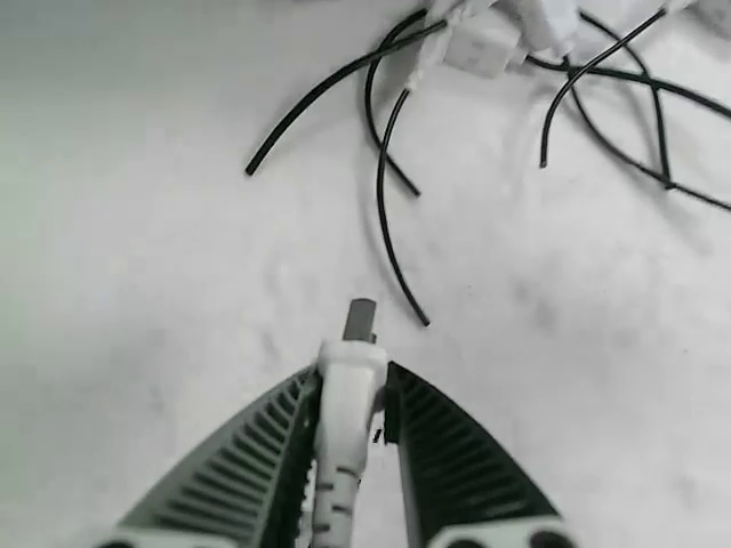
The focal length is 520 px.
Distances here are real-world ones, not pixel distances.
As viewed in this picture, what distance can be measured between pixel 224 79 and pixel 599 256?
0.193 m

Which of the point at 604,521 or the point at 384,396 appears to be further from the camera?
the point at 604,521

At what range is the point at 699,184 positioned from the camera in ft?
0.818

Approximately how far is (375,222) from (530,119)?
0.090 m

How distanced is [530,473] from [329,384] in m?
0.156

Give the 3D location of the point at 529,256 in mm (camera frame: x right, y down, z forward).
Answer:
(81, -5, 240)

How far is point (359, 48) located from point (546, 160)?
0.337 ft

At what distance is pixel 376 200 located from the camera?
0.775ft

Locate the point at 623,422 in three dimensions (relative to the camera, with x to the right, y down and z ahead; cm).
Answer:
(12.1, 7.0, 23.5)

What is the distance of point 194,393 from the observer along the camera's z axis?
0.228 m

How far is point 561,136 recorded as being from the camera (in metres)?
0.248

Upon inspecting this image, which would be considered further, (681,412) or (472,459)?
(681,412)

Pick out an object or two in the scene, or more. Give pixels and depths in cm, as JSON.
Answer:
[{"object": "white two-prong plug", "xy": [351, 383], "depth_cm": 11.6}]

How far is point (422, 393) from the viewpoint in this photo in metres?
0.114

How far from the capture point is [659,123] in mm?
245

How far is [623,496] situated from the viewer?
0.232 metres

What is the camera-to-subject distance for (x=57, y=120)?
0.239 meters

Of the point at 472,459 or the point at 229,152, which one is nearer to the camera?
the point at 472,459
